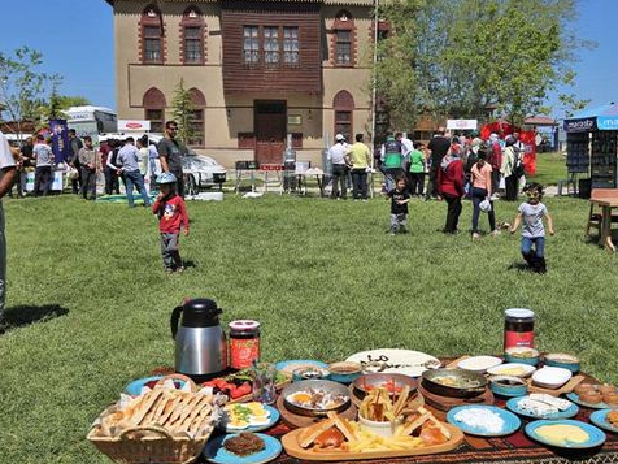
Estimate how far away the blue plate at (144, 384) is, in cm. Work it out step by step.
Opposite edges: (127, 394), (158, 375)
Real size ≈ 16.1 cm
Size in the image = √((158 - 127)² + (394 - 375)²) = 36 px
Focal length ≈ 680 px
Distance from the camera = focal length · real size / size in the image = 680 · 16.1 / 36 = 304.1 cm
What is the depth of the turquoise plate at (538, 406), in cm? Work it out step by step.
Opposite edges: (505, 406), (578, 406)
Real size ≈ 30.0 cm
Size in the image = 578 - 505 = 73 px
Distance from the camera = focal length · real size / size in the image = 680 · 30.0 / 73 = 279.5 cm
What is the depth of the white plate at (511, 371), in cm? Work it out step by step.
Opposite edges: (488, 368), (534, 371)
Real size ≈ 22.0 cm
Size in the image = √((534 - 488)² + (371 - 368)²) = 46 px
Distance from the camera = focal length · real size / size in the image = 680 · 22.0 / 46 = 325.2 cm
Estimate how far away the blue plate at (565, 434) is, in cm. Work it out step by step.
Opposite edges: (525, 434), (605, 434)
Real size ≈ 30.2 cm
Size in the image = 605 - 525 = 80 px
Distance from the camera = focal length · real size / size in the image = 680 · 30.2 / 80 = 256.7 cm
